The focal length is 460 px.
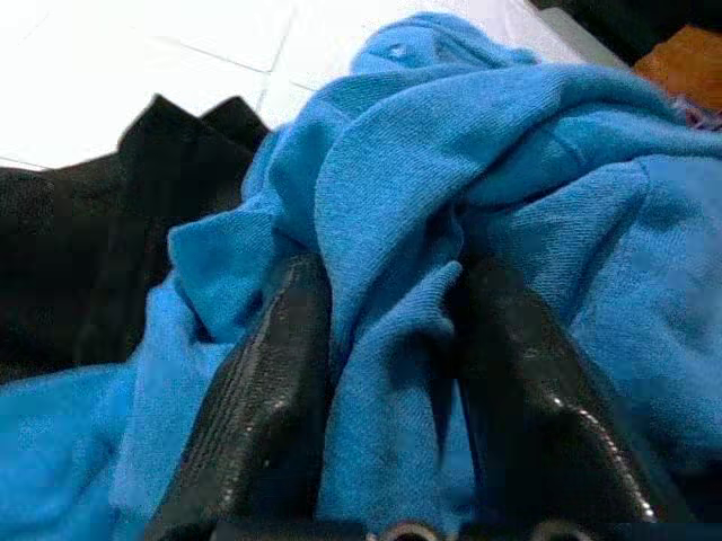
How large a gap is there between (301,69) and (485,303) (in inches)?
10.59

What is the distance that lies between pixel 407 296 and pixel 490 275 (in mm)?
17

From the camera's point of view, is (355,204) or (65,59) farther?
(65,59)

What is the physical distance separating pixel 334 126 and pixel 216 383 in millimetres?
59

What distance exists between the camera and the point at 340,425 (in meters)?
0.066

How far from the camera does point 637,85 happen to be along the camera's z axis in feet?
0.343

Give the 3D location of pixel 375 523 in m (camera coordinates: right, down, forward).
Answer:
(0.002, 0.035, 0.061)

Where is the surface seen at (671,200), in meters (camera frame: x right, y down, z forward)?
(0.060, -0.013, 0.089)

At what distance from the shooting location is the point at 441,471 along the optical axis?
2.76 inches

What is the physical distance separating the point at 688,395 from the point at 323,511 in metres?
0.061

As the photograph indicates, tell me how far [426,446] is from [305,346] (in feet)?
0.082

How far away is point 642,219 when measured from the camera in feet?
0.291

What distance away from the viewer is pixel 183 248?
103 mm

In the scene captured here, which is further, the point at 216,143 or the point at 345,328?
the point at 216,143

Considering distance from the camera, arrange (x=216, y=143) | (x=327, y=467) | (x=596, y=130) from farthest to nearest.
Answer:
(x=216, y=143) > (x=596, y=130) > (x=327, y=467)

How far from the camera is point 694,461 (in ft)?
0.230

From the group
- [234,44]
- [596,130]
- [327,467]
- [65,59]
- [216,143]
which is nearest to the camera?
[327,467]

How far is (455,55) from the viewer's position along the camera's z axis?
0.409 ft

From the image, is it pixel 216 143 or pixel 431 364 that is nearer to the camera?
pixel 431 364

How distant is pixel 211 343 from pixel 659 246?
9.3 cm

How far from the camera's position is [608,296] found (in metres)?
0.085

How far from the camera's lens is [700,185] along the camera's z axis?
9.2 cm

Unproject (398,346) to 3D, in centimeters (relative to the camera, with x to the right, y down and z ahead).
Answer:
(0.6, 1.3, 7.1)
